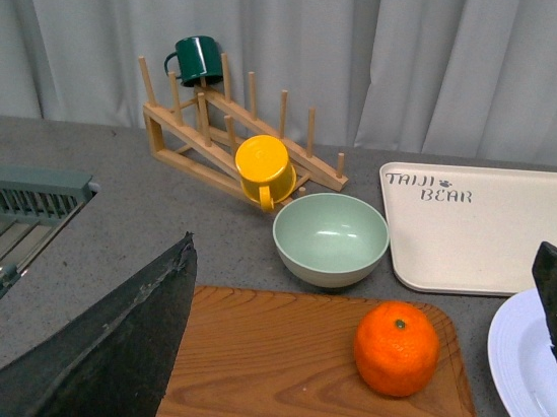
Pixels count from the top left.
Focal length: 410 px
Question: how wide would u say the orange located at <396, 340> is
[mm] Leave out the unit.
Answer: 72

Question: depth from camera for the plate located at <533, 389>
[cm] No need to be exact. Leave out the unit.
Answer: 37

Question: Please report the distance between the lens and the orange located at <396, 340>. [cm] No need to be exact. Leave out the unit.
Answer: 33

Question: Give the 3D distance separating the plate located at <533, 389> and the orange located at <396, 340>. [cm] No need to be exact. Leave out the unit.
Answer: 15

